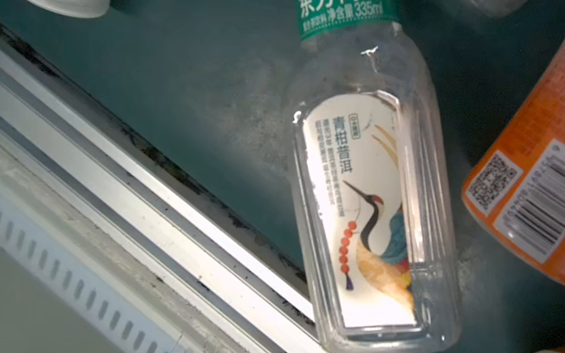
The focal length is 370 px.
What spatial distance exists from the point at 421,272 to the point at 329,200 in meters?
0.039

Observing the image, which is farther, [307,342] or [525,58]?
[307,342]

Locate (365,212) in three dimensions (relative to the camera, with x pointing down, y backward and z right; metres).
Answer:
(0.011, -0.125, 0.030)

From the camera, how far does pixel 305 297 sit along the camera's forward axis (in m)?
0.222

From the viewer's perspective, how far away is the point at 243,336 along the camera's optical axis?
9.74 inches

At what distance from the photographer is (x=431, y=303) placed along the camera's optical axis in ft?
0.400

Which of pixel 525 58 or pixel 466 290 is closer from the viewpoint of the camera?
pixel 525 58

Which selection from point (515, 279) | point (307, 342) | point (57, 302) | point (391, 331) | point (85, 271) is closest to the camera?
point (391, 331)

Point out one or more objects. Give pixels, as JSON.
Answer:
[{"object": "clear crane-label bottle", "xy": [376, 183]}]

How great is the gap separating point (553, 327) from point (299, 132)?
0.510 ft

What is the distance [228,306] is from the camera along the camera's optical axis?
249mm

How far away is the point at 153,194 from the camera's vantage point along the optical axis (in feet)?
0.829

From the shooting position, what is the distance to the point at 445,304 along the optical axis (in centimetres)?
12.2

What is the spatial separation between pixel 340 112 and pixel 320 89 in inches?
0.44

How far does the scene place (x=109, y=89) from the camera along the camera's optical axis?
9.54 inches

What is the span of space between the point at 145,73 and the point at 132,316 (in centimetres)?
15.5

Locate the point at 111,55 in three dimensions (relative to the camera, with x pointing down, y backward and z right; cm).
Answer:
(-6.6, -23.5, -9.5)

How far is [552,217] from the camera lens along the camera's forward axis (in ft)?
0.339
